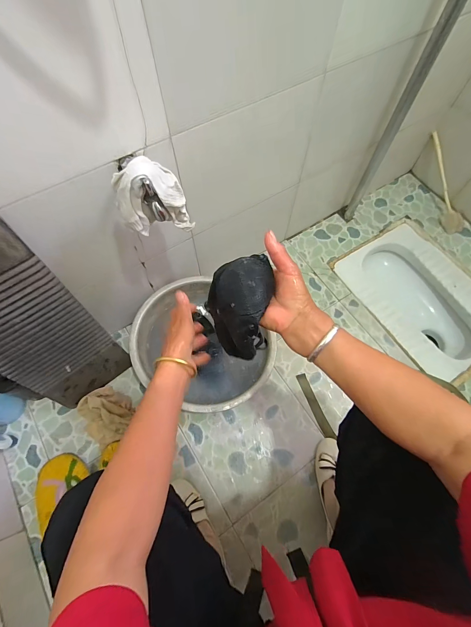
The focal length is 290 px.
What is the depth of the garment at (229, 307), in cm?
38.8
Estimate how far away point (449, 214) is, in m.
0.993
